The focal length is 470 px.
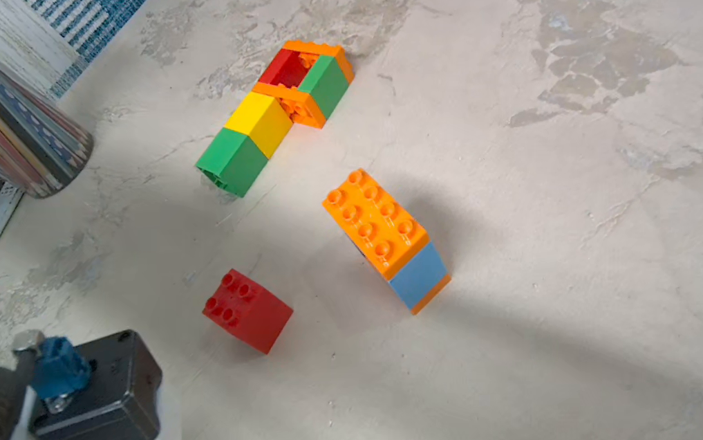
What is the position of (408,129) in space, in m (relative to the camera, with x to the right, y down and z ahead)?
(0.046, -0.067, 0.364)

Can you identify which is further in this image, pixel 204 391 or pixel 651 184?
pixel 204 391

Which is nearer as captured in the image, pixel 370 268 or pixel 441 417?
pixel 441 417

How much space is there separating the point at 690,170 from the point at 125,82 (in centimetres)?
57.8

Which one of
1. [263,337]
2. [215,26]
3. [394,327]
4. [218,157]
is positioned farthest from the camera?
[215,26]

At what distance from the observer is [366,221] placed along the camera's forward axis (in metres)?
0.26

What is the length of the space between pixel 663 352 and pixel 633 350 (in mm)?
14

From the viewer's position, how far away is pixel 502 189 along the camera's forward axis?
304 mm

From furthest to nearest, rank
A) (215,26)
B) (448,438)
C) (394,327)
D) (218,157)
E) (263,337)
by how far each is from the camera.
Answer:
1. (215,26)
2. (218,157)
3. (263,337)
4. (394,327)
5. (448,438)

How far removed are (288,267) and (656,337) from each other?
0.771 feet

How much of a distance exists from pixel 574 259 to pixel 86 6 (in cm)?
71.4

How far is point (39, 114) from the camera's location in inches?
19.36

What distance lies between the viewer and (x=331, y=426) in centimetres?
27.4

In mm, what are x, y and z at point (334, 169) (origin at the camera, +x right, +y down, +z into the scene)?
(-12, -38, 375)

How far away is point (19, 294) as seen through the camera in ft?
1.50

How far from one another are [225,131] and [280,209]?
82mm

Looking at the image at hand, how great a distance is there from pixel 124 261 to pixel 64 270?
0.228 ft

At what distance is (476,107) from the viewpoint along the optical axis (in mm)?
347

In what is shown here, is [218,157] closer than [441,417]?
No

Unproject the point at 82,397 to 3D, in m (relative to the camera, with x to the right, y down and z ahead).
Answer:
(-0.093, 0.058, 0.173)

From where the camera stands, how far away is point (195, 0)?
24.28 inches

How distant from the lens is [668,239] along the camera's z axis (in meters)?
0.24

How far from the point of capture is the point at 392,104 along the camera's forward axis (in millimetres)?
385
